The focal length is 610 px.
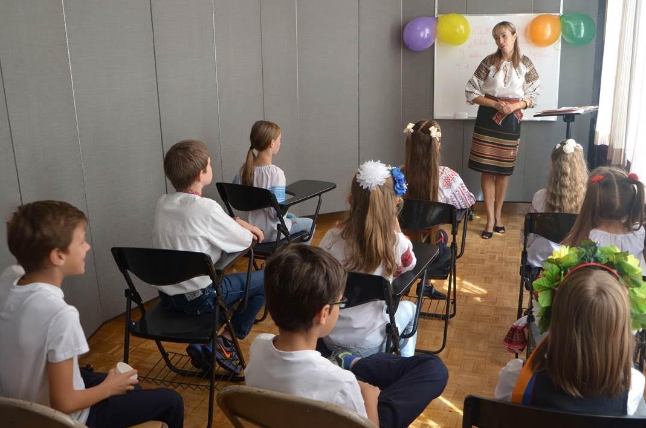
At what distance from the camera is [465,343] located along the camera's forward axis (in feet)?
10.8

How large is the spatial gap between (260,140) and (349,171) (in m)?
2.12

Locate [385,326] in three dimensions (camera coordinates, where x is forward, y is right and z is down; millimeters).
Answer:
(2336, 241, 430)

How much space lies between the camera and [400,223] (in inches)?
127

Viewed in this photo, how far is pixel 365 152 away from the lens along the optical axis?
5.82 m

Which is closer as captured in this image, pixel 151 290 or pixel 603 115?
pixel 151 290

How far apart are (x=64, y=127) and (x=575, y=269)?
2615 mm

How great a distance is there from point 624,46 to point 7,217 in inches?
159

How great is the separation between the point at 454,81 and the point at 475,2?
0.73m

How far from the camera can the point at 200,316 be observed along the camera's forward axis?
2622 millimetres

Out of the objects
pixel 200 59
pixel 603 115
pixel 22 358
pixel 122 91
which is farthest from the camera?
pixel 603 115

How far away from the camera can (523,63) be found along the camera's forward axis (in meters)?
5.08

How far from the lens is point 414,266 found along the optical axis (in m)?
2.55

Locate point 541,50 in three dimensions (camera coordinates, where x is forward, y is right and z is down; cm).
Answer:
(549, 196, -146)

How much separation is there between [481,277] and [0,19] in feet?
10.5

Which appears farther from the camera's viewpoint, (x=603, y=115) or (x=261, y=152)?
(x=603, y=115)

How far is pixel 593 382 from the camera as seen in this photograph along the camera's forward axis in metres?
1.42

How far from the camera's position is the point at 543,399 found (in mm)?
1466

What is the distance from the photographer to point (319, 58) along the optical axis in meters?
5.38

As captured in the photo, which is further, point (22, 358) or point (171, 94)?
point (171, 94)

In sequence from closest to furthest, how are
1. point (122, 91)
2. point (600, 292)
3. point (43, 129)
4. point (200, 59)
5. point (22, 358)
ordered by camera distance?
point (600, 292) < point (22, 358) < point (43, 129) < point (122, 91) < point (200, 59)

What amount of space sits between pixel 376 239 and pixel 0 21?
1.91m

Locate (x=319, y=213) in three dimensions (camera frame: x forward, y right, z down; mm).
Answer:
(5803, -28, -5)
